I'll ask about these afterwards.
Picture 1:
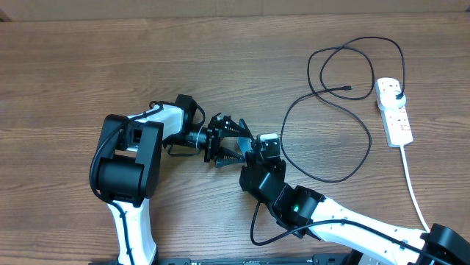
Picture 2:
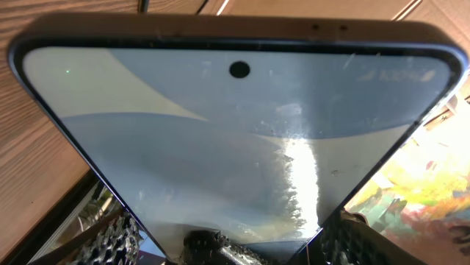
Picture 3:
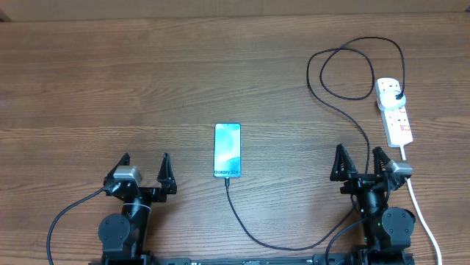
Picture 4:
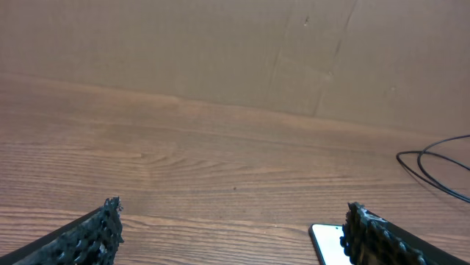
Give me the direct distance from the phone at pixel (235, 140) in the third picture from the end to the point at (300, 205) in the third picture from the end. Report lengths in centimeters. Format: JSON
{"estimate_cm": 3.7}
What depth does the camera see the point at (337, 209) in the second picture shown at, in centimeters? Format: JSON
{"estimate_cm": 8.2}
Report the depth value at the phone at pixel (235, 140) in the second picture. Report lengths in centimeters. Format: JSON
{"estimate_cm": 6.3}
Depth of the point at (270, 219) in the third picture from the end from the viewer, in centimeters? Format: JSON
{"estimate_cm": 8.8}
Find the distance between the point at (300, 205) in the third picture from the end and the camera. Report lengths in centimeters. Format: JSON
{"estimate_cm": 8.2}
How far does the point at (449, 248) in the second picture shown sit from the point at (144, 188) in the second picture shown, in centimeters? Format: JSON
{"estimate_cm": 180.2}
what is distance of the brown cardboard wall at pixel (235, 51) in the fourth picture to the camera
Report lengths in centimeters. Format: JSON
{"estimate_cm": 57.0}
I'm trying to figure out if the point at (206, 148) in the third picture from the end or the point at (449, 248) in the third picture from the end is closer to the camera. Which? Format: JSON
{"estimate": "point at (206, 148) in the third picture from the end"}
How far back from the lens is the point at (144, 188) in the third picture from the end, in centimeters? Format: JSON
{"estimate_cm": 7.6}
